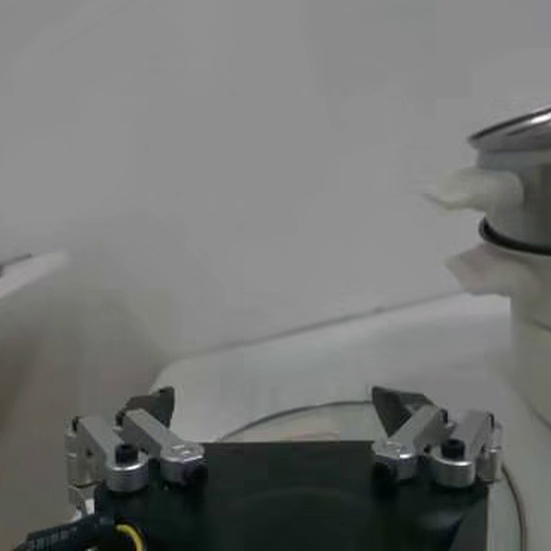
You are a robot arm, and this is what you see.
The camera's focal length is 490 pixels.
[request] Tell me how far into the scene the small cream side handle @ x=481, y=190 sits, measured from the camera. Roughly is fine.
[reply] About 12 in.
